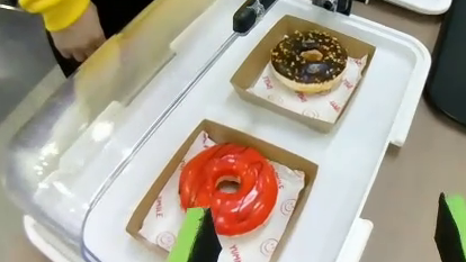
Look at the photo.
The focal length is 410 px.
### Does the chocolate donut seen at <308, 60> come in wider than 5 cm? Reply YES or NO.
YES.

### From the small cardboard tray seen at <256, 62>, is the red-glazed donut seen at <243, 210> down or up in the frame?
Down.

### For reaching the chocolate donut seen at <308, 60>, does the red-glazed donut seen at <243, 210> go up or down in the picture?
Up.

